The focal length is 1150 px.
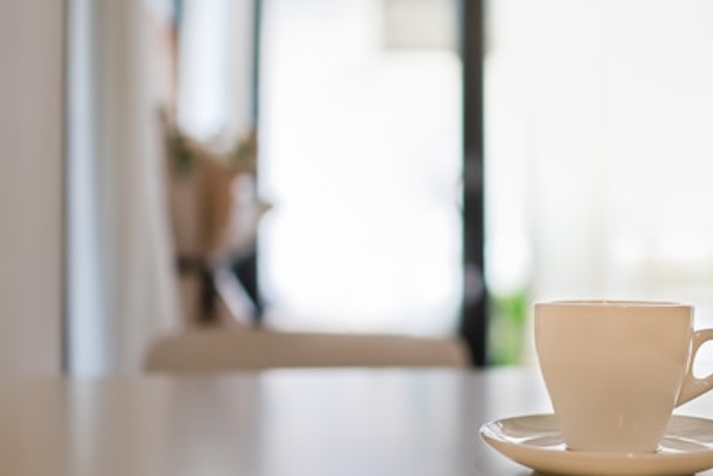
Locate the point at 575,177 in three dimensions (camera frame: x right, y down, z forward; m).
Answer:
(0.79, -0.22, 4.09)

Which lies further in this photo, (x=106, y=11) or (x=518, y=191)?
(x=518, y=191)

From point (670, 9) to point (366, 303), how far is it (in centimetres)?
155

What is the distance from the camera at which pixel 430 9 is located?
412cm

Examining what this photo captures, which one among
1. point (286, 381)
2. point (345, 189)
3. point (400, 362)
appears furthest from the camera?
point (345, 189)

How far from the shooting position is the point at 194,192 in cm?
315

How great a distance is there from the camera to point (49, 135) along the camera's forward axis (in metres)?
2.51

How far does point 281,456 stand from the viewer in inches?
26.5

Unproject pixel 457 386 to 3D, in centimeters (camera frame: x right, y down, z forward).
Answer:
(10, 14, 108)

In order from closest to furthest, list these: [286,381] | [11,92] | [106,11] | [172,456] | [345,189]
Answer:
[172,456] → [286,381] → [11,92] → [106,11] → [345,189]

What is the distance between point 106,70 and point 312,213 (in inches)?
57.4

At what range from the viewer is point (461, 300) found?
407 centimetres

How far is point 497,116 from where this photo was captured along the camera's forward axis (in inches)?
161

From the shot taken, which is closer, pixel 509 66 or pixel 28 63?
pixel 28 63

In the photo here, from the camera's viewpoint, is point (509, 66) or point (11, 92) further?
point (509, 66)

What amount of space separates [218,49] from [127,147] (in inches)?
51.2

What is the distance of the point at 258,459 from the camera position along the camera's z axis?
2.17ft

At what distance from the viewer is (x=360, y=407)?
915 mm

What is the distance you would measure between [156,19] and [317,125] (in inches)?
31.2

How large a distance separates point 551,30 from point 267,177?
1.15 meters

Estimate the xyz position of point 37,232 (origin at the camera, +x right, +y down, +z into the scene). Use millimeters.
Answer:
(-660, -11, 2414)

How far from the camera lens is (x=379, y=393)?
3.31 feet

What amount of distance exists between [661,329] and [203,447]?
291 mm
